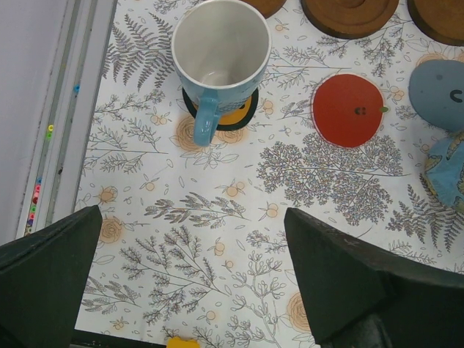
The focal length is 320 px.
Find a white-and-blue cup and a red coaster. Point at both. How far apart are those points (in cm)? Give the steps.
White-and-blue cup: at (221, 44), depth ≈ 32.1 cm
Red coaster: at (348, 100), depth ≈ 35.1 cm
Gap in the image plane ≈ 15.4 cm
Depth gap = 35.1 - 32.1 = 3.0 cm
Distance = sqrt(gap in the image plane^2 + depth gap^2) = sqrt(15.4^2 + 3.0^2) = 15.7 cm
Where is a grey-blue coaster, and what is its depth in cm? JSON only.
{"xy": [449, 95], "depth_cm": 34.6}
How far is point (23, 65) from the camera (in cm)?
36.9
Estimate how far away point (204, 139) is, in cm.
26.8
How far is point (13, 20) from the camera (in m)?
0.34
